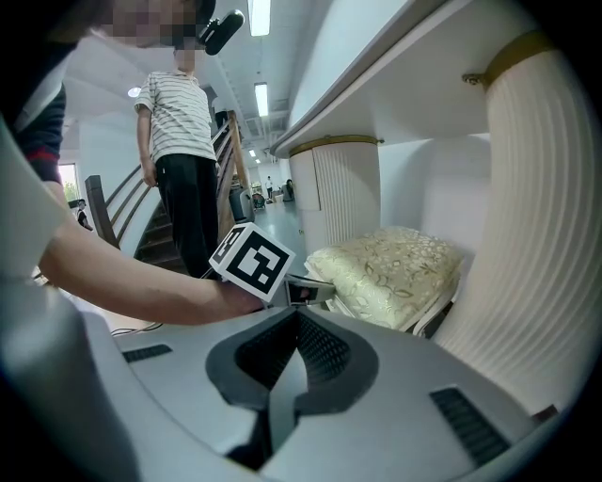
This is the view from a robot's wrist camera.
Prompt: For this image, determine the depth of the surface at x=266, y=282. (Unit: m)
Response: 0.167 metres

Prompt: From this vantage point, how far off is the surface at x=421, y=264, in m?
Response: 0.239 metres

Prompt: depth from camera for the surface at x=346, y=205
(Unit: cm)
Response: 48.8 centimetres

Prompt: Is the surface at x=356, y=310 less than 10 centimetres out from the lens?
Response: no

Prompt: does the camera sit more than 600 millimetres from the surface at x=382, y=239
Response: no

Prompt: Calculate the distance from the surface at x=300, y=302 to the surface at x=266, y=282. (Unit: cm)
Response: 8.1 centimetres

